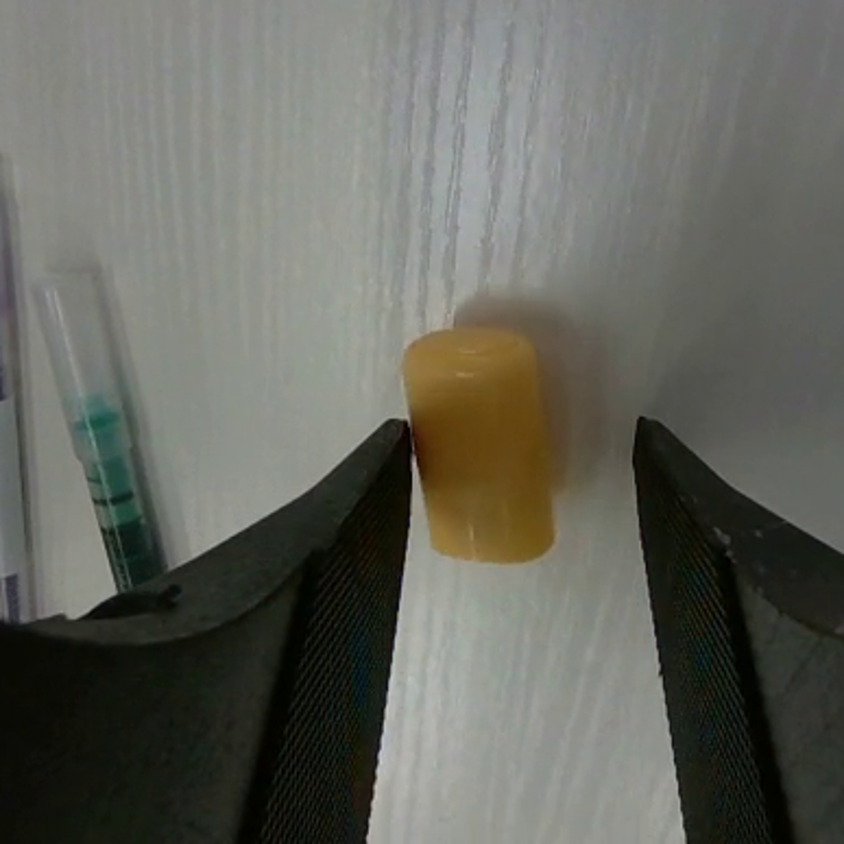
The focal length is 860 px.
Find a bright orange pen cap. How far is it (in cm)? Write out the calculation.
Location: (480, 445)
Edge pixels: (465, 326), (504, 562)
Size in pixels = √((504 - 465)² + (562 - 326)²) = 239 px
True size ≈ 4.2 cm
Distance from the camera = focal length × true size / size in pixels = 860 × 4.2 / 239 = 15.1 cm
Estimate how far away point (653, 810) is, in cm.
18.0
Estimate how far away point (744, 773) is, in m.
0.073
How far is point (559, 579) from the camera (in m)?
0.168
